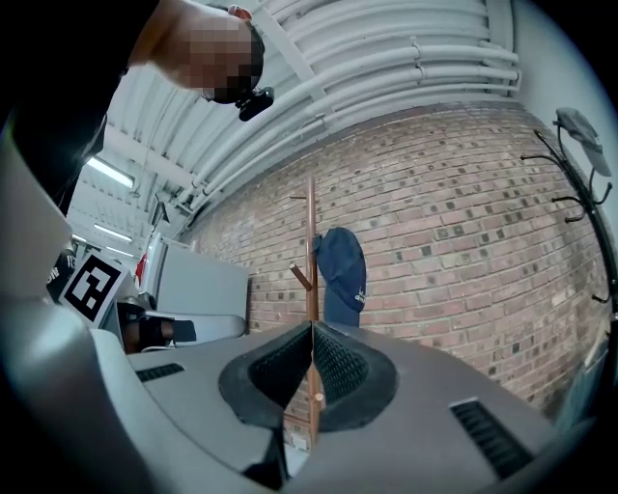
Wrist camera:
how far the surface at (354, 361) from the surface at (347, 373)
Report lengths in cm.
1.2cm.
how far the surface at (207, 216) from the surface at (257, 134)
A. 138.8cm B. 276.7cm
A.
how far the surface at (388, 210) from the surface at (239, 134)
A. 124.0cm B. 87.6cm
A.
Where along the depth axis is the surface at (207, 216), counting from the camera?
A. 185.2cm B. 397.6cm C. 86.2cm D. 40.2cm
A.
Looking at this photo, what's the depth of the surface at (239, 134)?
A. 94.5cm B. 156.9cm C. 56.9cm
A.
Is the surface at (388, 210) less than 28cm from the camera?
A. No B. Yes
A.
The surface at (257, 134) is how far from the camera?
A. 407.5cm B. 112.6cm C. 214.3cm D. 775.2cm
B.
